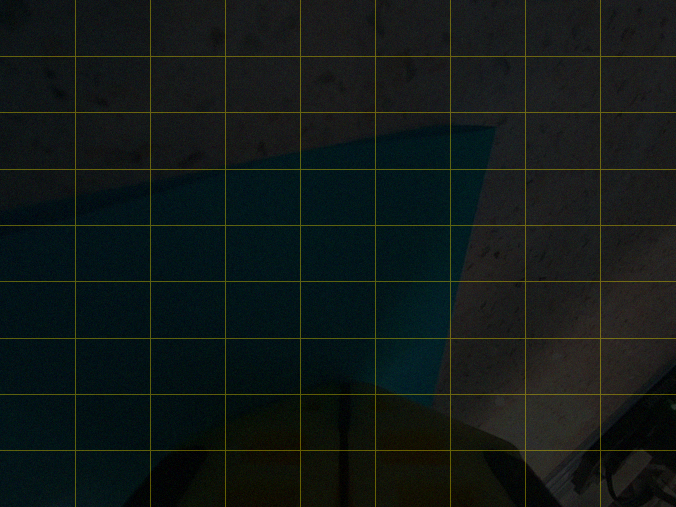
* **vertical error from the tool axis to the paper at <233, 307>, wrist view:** up by 4 cm
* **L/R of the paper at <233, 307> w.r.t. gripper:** left
